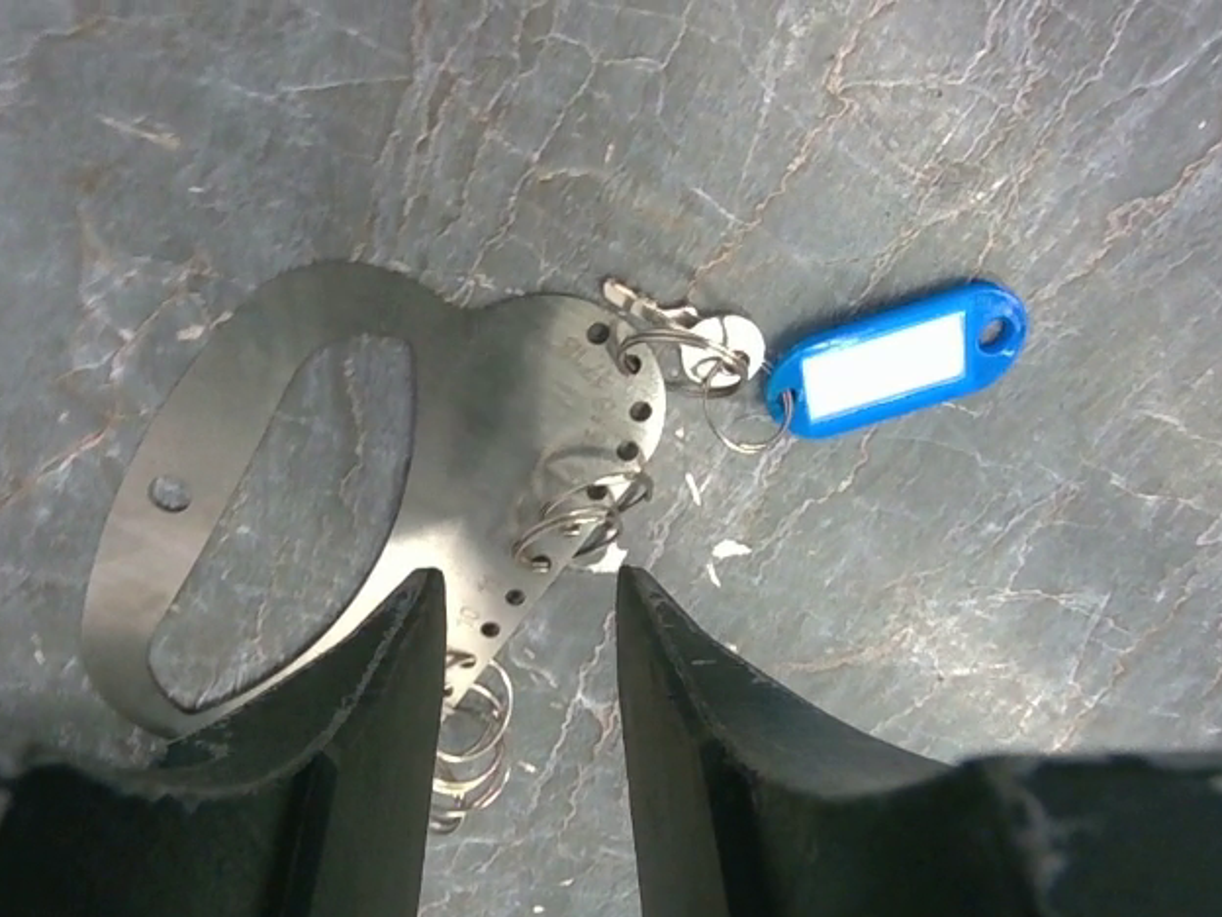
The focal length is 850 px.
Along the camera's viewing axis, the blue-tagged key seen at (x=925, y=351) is 15 centimeters out.
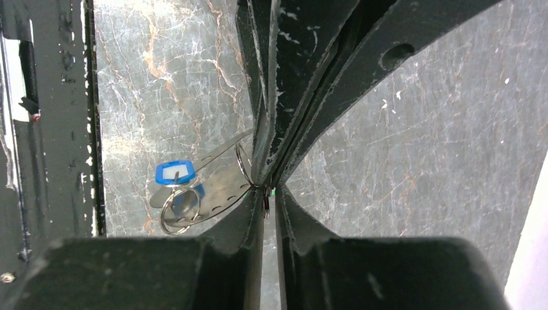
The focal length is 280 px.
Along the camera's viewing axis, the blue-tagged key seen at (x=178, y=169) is 30 centimeters out.
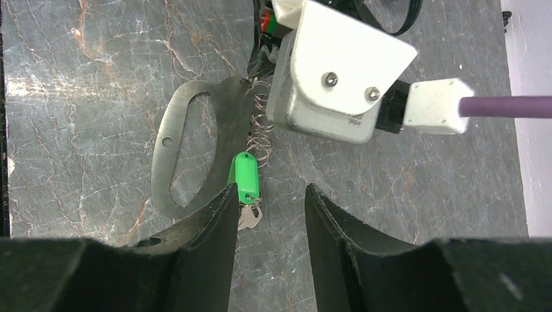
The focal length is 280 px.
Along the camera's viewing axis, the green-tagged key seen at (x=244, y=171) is 25 centimeters out.
